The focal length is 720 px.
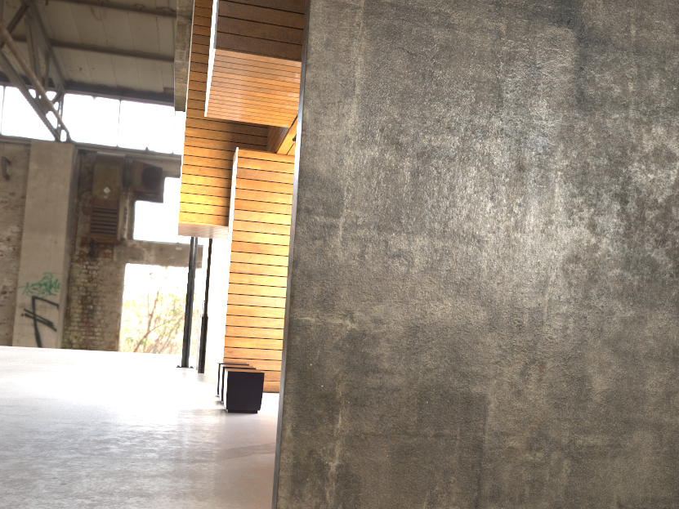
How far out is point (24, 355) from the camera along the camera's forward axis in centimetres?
1441

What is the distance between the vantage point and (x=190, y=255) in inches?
547

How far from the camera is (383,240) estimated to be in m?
3.22

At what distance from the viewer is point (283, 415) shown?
10.0 ft

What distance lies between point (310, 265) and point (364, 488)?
3.28ft

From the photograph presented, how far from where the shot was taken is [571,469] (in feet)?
10.9

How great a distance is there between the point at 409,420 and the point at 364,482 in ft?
1.10

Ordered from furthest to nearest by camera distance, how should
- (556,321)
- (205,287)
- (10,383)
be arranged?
(205,287)
(10,383)
(556,321)

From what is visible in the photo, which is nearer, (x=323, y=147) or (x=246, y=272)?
(x=323, y=147)

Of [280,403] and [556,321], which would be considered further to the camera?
[556,321]

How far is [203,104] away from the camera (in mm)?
10481

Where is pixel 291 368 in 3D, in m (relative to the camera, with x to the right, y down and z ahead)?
(-0.21, 0.48, 3.07)

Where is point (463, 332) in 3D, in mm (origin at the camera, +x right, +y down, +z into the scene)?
(565, 353, 3259)

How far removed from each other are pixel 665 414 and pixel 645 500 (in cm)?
43

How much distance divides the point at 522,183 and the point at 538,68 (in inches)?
22.1

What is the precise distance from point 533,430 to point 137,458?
7.52 ft

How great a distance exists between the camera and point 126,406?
6777mm

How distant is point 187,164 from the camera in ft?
34.0

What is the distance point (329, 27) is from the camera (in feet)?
10.7

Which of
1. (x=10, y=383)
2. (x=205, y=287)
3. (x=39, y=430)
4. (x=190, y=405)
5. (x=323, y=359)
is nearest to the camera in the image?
(x=323, y=359)

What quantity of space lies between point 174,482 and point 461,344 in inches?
63.2

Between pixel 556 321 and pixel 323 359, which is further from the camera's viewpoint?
pixel 556 321

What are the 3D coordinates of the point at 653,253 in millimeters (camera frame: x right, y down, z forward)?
(1542, -5, 3510)
